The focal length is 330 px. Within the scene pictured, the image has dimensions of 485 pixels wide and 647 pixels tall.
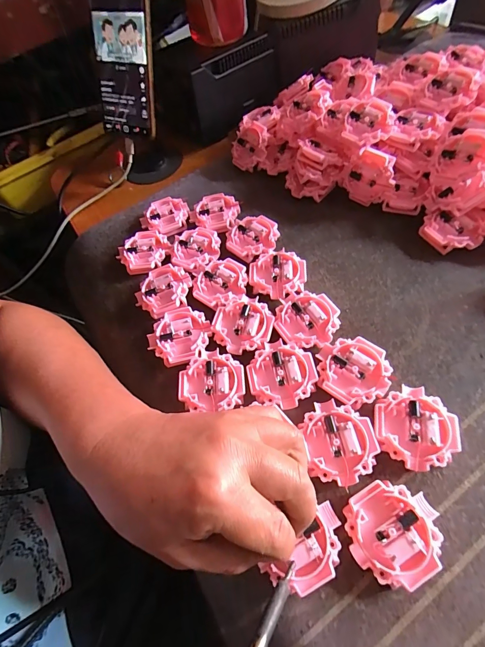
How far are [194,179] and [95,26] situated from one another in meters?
0.179

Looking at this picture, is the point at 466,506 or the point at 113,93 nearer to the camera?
the point at 466,506

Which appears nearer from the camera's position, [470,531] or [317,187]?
[470,531]

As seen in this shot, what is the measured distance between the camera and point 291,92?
17.29 inches

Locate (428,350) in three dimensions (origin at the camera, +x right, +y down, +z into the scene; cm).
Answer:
(15.0, 2.1, 26.6)

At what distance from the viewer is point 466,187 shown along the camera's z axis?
304 mm

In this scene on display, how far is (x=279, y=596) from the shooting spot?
0.581ft

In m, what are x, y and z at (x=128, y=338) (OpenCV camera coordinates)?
(-0.109, 0.014, 0.316)

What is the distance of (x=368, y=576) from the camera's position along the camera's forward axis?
0.656 ft

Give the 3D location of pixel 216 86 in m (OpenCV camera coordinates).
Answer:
(-0.034, -0.304, 0.424)

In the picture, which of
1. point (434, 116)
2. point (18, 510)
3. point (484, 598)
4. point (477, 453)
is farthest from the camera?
point (434, 116)

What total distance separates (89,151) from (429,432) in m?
0.567

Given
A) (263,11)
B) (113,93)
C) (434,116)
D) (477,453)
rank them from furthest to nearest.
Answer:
(263,11) → (113,93) → (434,116) → (477,453)

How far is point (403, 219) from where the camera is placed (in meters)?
0.341

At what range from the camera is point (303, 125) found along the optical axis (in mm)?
379

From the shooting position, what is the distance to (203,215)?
364 mm

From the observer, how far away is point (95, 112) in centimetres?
52.2

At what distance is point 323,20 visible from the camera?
0.455 m

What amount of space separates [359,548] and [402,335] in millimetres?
159

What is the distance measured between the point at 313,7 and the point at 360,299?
430 millimetres

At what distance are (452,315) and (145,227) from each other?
0.315 m

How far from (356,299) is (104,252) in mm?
275

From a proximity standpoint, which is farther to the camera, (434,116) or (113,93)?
(113,93)
